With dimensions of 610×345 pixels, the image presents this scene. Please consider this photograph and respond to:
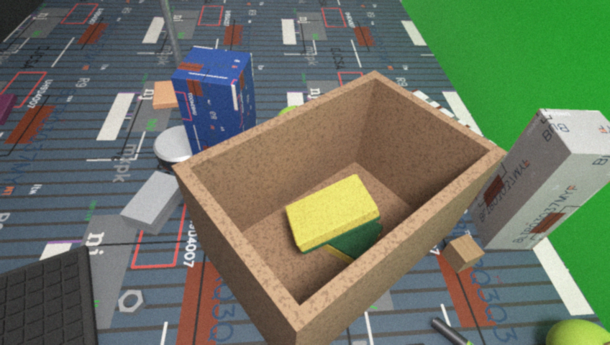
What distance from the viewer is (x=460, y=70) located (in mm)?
1066

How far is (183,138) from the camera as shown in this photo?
1.820ft

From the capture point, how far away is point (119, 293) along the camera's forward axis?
1.373ft

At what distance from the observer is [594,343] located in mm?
349

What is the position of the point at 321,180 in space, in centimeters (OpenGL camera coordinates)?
(2.6, -1.3, -54.4)

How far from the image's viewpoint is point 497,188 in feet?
1.502

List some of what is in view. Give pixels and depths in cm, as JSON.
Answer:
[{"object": "sponge", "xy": [331, 213], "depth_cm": 42.6}, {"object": "cube", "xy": [462, 253], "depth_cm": 44.3}, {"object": "nut", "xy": [127, 298], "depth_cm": 40.7}, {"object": "box", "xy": [543, 178], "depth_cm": 37.5}]

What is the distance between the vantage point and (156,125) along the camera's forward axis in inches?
24.54

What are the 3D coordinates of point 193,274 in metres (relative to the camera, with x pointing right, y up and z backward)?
(-0.145, -0.133, -0.439)

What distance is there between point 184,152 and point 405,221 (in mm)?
371

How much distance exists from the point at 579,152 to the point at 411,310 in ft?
0.835

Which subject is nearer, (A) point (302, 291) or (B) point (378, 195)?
(A) point (302, 291)

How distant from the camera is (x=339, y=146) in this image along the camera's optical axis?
51.3cm

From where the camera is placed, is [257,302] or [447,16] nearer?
[257,302]

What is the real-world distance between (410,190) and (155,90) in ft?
1.700

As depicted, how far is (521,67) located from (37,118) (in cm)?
103.6

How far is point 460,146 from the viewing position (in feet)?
1.326
